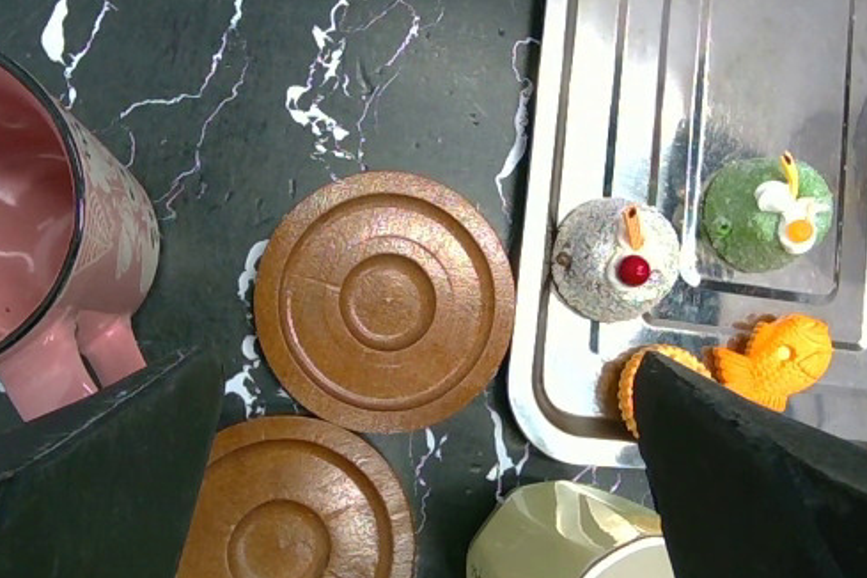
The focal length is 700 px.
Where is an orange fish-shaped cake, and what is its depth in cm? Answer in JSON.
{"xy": [786, 359], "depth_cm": 32.0}
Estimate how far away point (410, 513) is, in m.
0.287
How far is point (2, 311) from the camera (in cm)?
26.2
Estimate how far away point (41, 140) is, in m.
0.244
